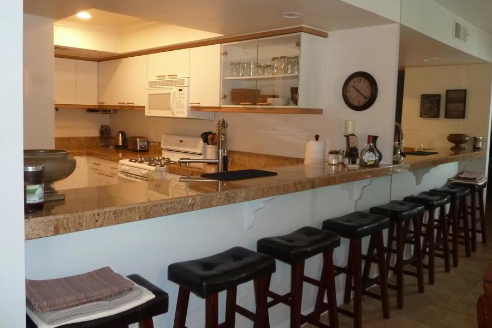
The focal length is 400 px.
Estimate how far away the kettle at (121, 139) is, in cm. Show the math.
Edges: (121, 130), (121, 149)
True span ~ 24.9 cm
Apparent span = 149 - 130 = 19 px
Depth = focal length * true span / apparent span = 400 * 24.9 / 19 = 524.2 cm
